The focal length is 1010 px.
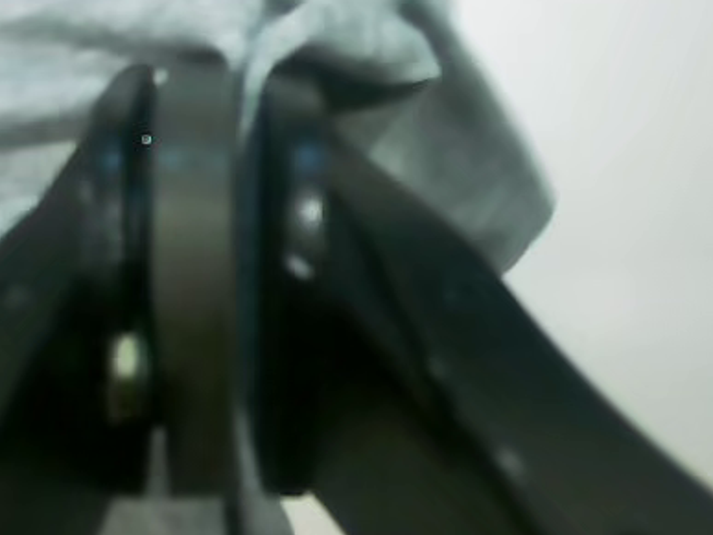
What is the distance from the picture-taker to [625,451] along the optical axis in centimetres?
6.7

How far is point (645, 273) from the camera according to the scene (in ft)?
0.88

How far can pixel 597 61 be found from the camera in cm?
25.7

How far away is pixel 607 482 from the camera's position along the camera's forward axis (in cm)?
6.4

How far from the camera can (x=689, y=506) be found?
6.3 cm

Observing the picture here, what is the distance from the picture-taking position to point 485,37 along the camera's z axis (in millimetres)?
246

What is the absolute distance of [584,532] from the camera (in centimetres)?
6.0
